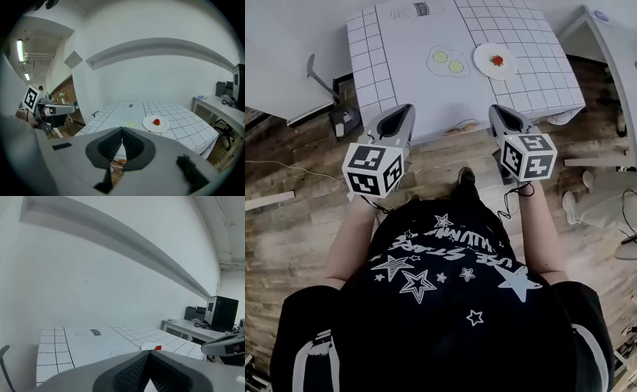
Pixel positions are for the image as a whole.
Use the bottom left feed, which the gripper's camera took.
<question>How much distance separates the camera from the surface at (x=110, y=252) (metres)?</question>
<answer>Looks like 0.748 m.</answer>
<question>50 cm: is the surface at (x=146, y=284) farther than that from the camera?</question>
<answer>yep</answer>
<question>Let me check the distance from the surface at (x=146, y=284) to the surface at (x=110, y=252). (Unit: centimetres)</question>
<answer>roughly 44.6 cm</answer>
